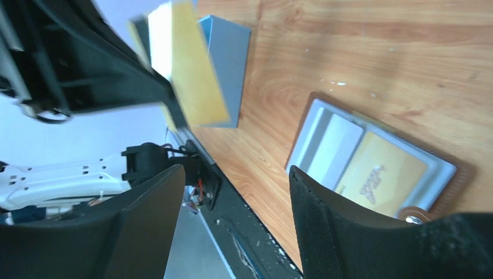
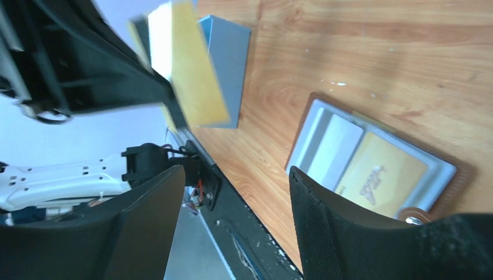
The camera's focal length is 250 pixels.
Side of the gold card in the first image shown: right.
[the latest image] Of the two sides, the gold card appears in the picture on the right.
